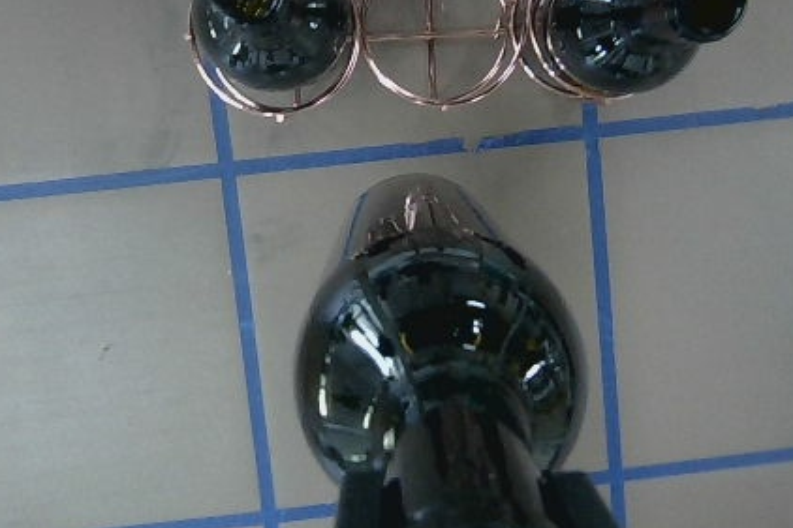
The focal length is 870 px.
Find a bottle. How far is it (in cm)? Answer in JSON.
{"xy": [271, 0], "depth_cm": 30.1}
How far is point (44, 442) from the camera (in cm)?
57.9
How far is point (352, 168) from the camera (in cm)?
56.5
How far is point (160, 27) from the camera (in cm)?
54.8
